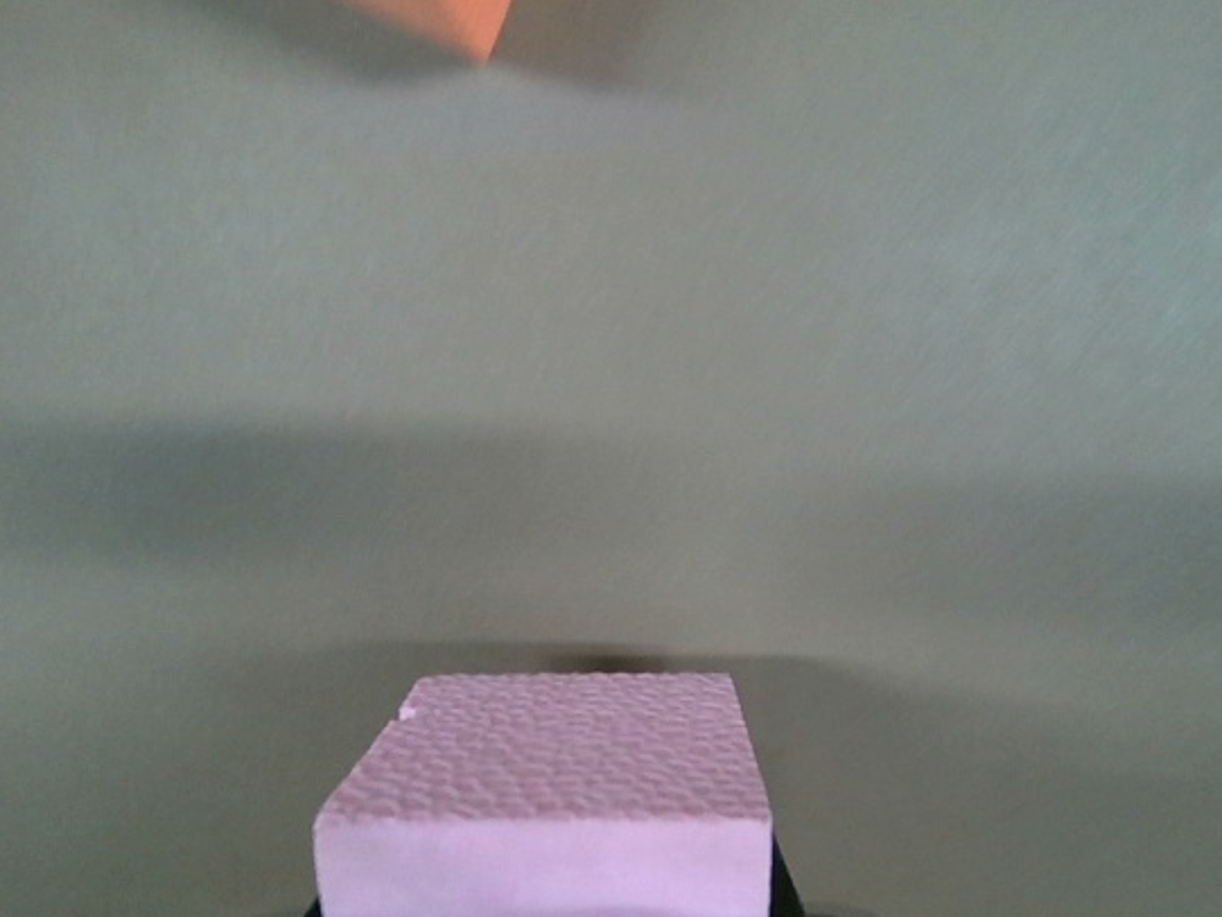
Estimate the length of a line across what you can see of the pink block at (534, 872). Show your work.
Actual size: about 6.1 cm
Opposite edges: (317, 872), (769, 872)
Size in pixels = 769 - 317 = 452 px
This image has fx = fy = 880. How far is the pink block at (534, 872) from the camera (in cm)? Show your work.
Depth = focal length * actual size / size in pixels = 880 * 6.1 / 452 = 11.9 cm
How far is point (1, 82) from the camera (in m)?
0.19
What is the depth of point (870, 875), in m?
0.21
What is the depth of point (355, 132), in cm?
18.8
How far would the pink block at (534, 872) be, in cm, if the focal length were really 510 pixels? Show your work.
Depth = focal length * actual size / size in pixels = 510 * 6.1 / 452 = 6.9 cm
